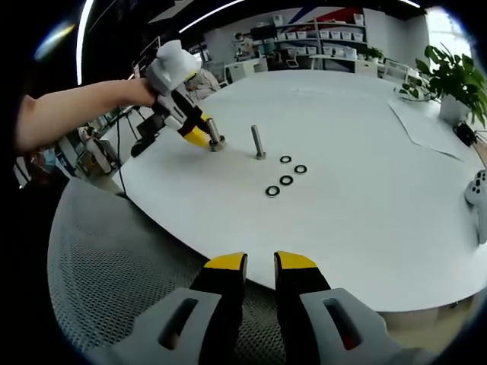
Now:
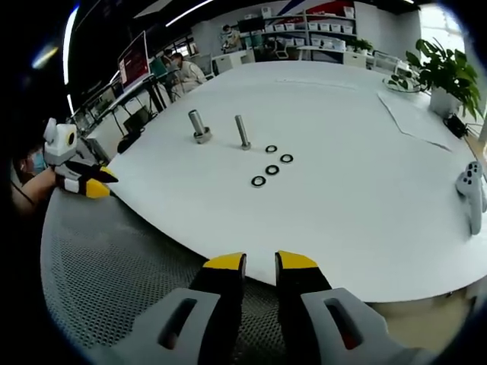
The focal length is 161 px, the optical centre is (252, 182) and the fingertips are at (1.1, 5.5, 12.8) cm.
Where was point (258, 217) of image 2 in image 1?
[271, 226]
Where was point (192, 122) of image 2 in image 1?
[208, 130]
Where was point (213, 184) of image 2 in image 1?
[227, 192]
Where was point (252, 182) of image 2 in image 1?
[266, 192]
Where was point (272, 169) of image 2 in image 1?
[286, 180]
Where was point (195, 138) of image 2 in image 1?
[211, 145]
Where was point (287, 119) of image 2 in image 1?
[301, 129]
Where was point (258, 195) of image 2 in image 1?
[272, 205]
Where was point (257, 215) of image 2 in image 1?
[270, 224]
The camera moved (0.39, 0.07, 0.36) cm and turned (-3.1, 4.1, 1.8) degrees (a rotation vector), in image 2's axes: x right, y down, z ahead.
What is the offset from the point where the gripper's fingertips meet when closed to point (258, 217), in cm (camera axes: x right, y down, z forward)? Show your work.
Same point in image 1: (271, 226)
Lens distortion: small
Corrected for the turn = (271, 226) rotated by (3.1, -4.1, -1.8) degrees = (260, 216)
Shift in x = 260 − 258 = 2 px, too small to triangulate
Estimated depth ≈ 18.1 cm
Right of the camera ≈ 0.7 cm
Down from the camera ≈ 4.1 cm
Offset = (right, down, depth) − fingertips = (0.7, 4.1, 18.1) − (1.1, 5.5, 12.8) = (-0.4, -1.4, 5.3) cm
Would the fingertips close on that exact spot? no
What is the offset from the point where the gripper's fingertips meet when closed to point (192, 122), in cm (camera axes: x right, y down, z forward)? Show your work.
Same point in image 1: (208, 130)
Lens distortion: small
Corrected for the turn = (208, 130) rotated by (3.1, -4.1, -1.8) degrees = (193, 121)
Shift in x = 193 − 192 = 1 px, too small to triangulate
Estimated depth ≈ 28.0 cm
Right of the camera ≈ -11.4 cm
Down from the camera ≈ -11.5 cm
Offset = (right, down, depth) − fingertips = (-11.4, -11.5, 28.0) − (1.1, 5.5, 12.8) = (-12.5, -17.0, 15.2) cm
Would the fingertips close on that exact spot? no
